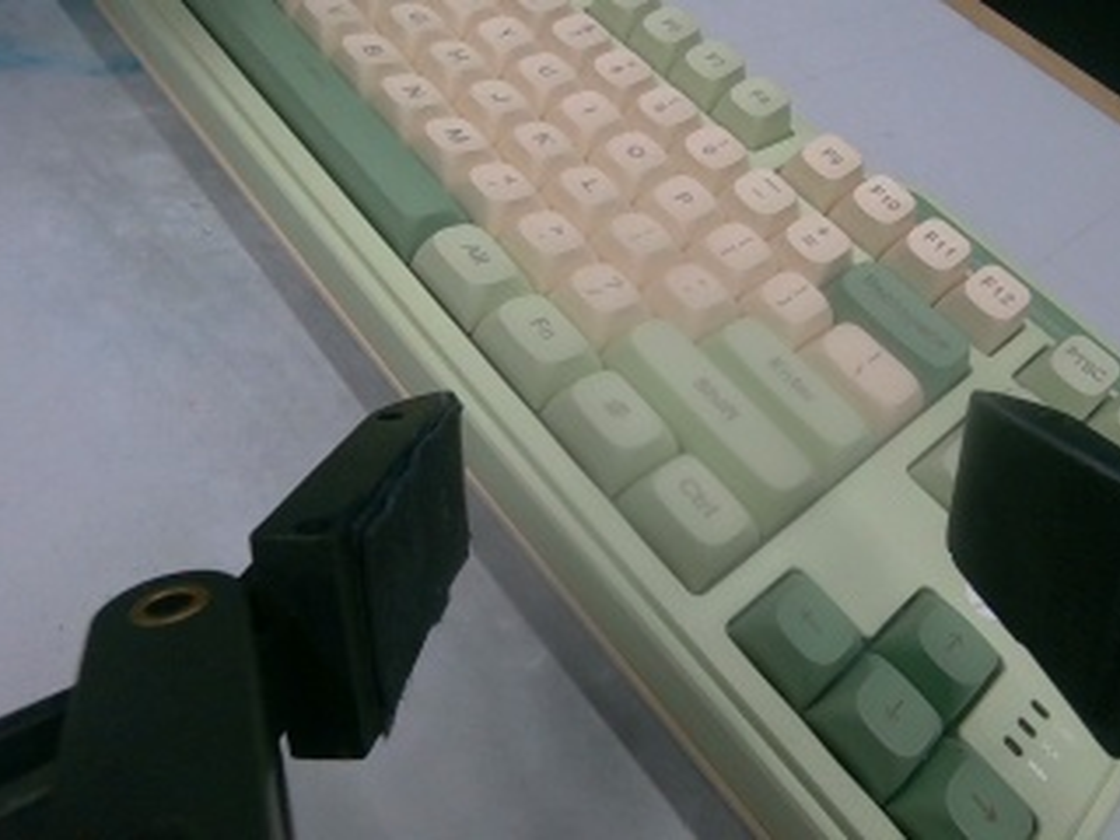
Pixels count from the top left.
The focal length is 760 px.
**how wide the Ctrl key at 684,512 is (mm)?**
22 mm.

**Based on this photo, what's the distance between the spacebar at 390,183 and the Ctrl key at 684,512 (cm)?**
9.8 cm.

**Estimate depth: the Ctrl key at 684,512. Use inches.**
5.4 in.

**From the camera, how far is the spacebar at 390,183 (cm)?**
16.8 cm.

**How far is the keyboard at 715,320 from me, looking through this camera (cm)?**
16.9 cm.

